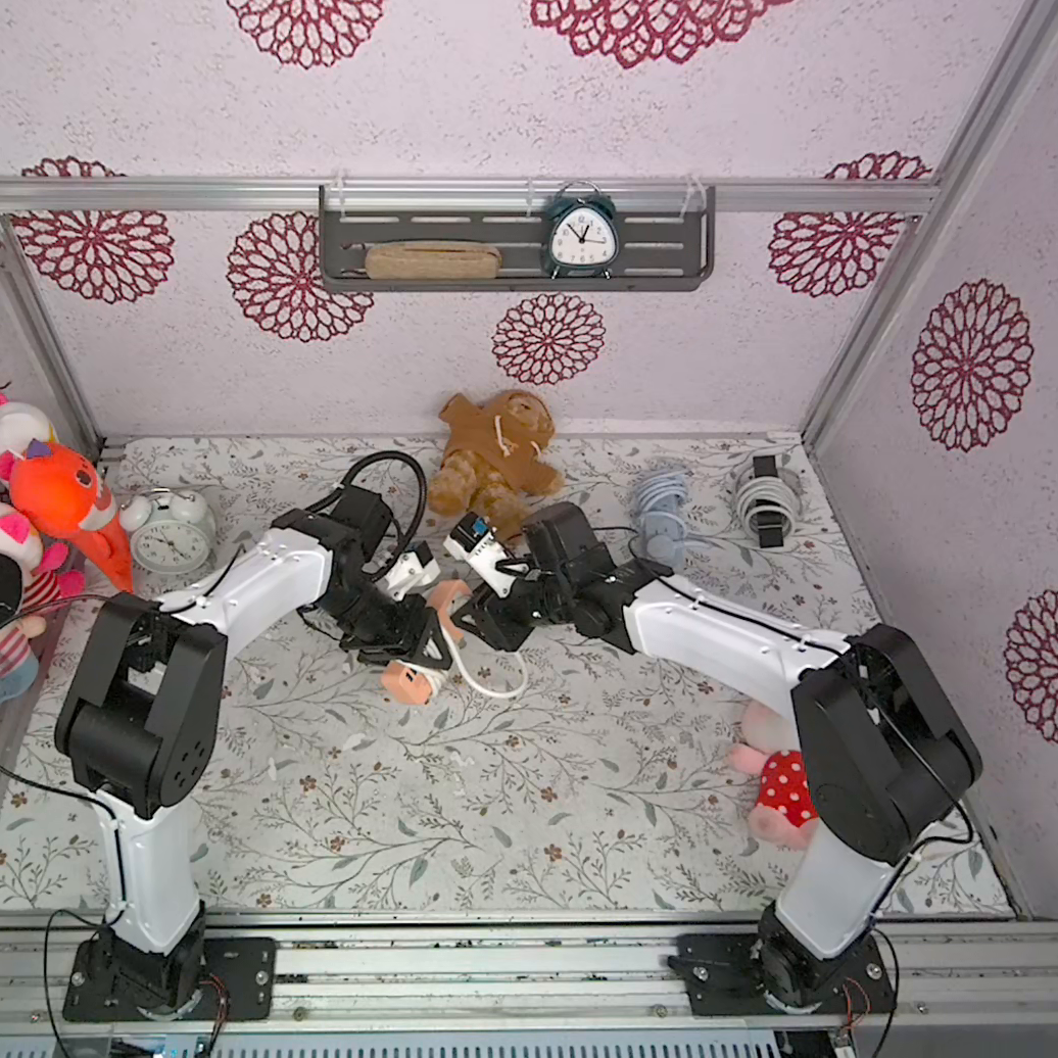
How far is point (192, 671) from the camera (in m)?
0.504
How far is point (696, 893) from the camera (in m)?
0.810
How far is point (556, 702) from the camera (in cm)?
95.3
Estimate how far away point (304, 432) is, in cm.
125.5
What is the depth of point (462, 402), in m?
1.165
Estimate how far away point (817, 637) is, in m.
0.532
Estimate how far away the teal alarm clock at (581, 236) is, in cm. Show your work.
Opposite edges: (581, 195), (581, 277)
Physical size ≈ 9.6 cm
Size in pixels = 277 - 195 = 82 px
Focal length ≈ 760 px
Depth = focal length · physical size / size in pixels = 760 · 9.6 / 82 = 89.0 cm
